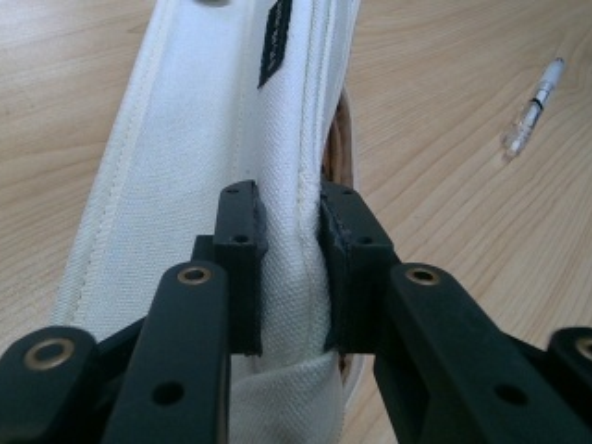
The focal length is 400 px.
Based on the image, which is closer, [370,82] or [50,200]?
[50,200]

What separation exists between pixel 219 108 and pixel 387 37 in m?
0.161

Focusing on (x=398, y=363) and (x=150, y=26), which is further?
(x=150, y=26)

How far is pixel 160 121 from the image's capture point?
0.192 metres

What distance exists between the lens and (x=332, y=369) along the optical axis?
92mm

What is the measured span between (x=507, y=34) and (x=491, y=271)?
247 millimetres

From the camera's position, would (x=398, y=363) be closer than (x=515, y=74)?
Yes

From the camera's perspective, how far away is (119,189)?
6.69 inches

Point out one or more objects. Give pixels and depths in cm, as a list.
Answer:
- white cloth (202, 111): 20.0 cm
- pen (537, 98): 30.9 cm

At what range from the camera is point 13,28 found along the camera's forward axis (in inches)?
7.79

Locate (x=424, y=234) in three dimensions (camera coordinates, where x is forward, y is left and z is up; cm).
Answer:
(21.4, -6.6, -0.6)

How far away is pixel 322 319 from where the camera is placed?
0.304 feet

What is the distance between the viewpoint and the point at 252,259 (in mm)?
81

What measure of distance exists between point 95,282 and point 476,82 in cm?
28.8

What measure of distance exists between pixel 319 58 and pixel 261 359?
92 mm

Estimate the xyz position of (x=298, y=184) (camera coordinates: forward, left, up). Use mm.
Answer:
(105, 0, 10)

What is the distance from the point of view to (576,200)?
0.876 feet

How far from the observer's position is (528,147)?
0.282m
